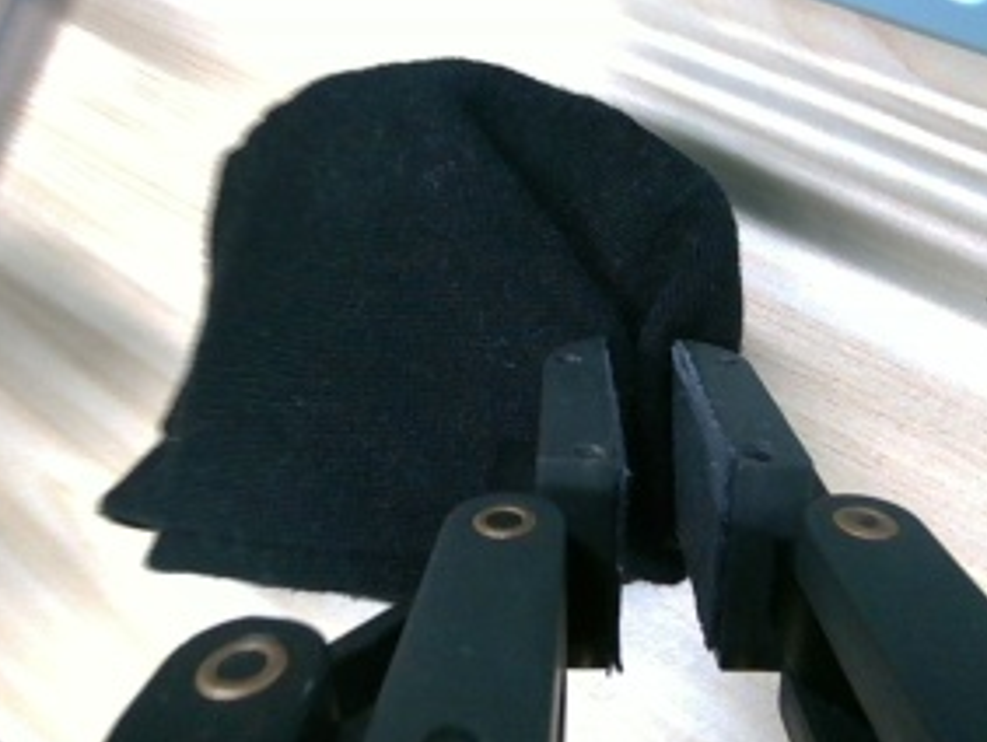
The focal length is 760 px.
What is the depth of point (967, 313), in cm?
13.7
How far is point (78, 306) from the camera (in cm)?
20.5
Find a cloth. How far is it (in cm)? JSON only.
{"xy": [463, 225], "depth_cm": 11.5}
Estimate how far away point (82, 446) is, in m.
0.199
